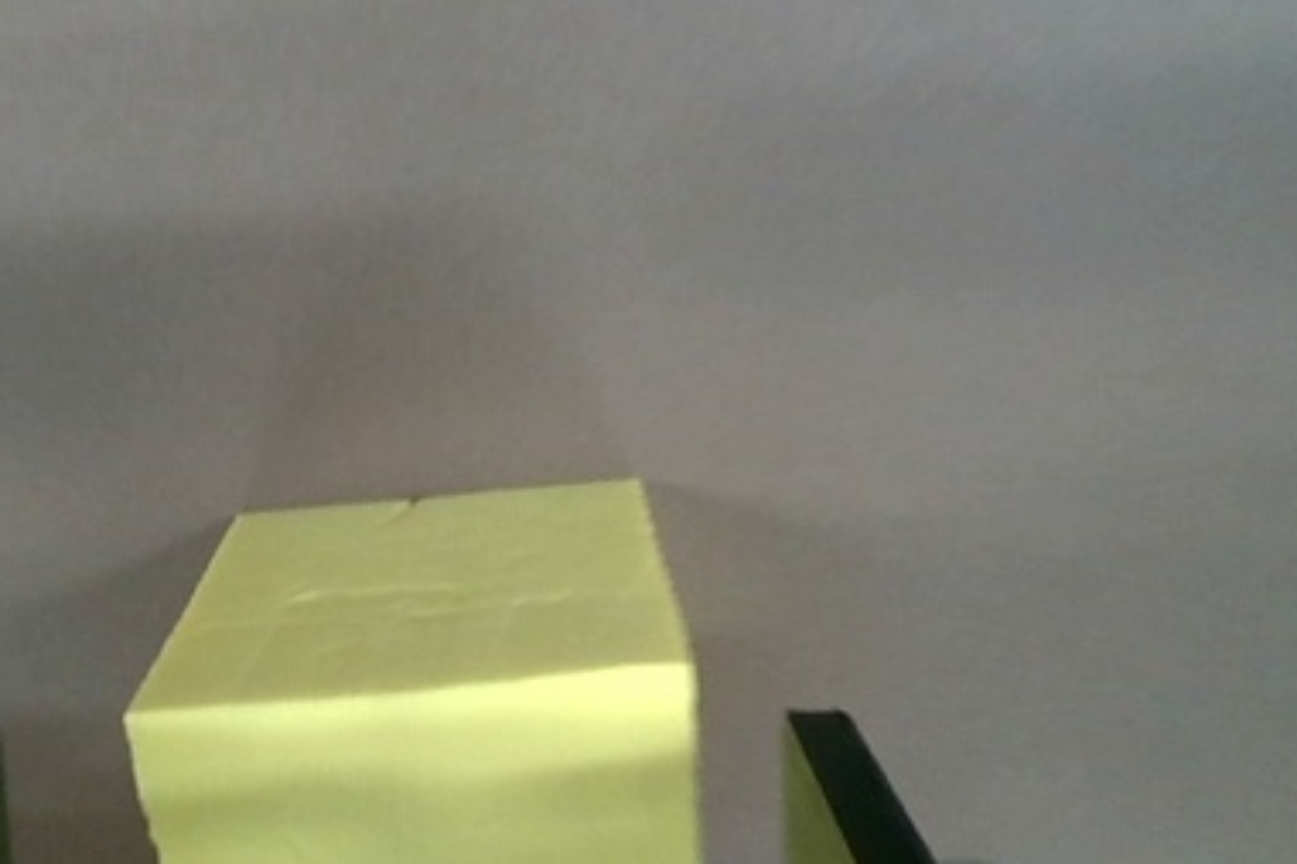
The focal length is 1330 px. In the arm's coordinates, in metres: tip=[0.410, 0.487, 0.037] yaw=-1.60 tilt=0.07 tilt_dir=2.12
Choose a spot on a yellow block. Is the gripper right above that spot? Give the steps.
Yellow block: pixel (424, 821)
Where the gripper would land: (395, 739)
Offset right in the image ≈ 0.006 m
Offset up in the image ≈ 0.008 m (measured parallel to the ground, though from here the point appears below the landing spot)
Image right, in the arm's axes = (cos(yaw), sin(yaw)) = (cos(-1.60), sin(-1.60)) = (-0.029, -1.000)
Image up, in the arm's axes = (-sin(yaw), cos(yaw)) = (1.000, -0.029)
Move = offset right × image right + offset up × image up = 0.006 × (-0.029, -1.000) + 0.008 × (1.000, -0.029) = (0.008, -0.006) m
Goal = tip + move = (0.410, 0.487) + (0.008, -0.006) = (0.418, 0.481) m
Length of the move = √(0.008² + (-0.006)²) = 0.010 m
Lined up (within 0.02 m)? 0.010 < 0.02, so yes
